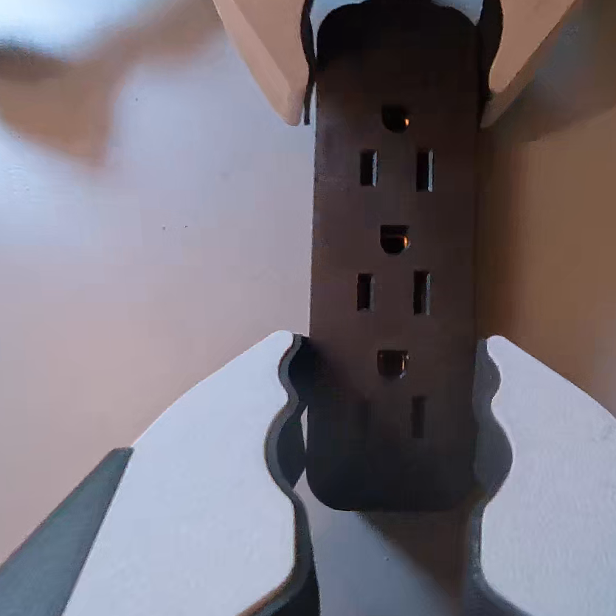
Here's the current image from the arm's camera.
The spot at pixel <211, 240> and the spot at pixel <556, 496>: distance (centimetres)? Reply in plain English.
The vector from the spot at pixel <211, 240> to the spot at pixel <556, 496> has a length of 12.5cm.
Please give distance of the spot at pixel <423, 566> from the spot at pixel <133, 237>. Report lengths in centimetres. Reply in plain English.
The spot at pixel <423, 566> and the spot at pixel <133, 237> are 12.2cm apart.
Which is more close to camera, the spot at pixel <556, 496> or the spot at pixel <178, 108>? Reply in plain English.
Measured from the camera, the closer of the spot at pixel <556, 496> and the spot at pixel <178, 108> is the spot at pixel <556, 496>.
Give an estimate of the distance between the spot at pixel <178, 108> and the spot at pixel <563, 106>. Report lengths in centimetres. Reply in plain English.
The direct distance between the spot at pixel <178, 108> and the spot at pixel <563, 106> works out to 11.0cm.
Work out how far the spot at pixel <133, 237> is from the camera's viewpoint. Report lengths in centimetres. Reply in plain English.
The spot at pixel <133, 237> appears at a camera distance of 18.3cm.
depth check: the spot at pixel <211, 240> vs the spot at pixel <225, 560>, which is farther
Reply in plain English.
Depth comparison of the spot at pixel <211, 240> and the spot at pixel <225, 560>: the farther is the spot at pixel <211, 240>.
